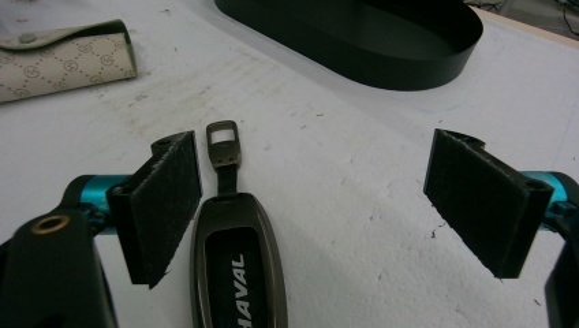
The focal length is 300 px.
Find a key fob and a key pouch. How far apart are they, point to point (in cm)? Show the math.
Key fob: at (238, 287), depth ≈ 12.8 cm
Key pouch: at (60, 59), depth ≈ 21.4 cm
Offset in the image plane ≈ 19.4 cm
Depth offset = 21.4 - 12.8 = 8.6 cm
Distance = sqrt(offset in the image plane^2 + depth offset^2) = sqrt(19.4^2 + 8.6^2) = 21.2 cm
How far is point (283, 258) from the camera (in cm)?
15.2
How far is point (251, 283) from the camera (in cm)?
13.0
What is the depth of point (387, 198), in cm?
17.6
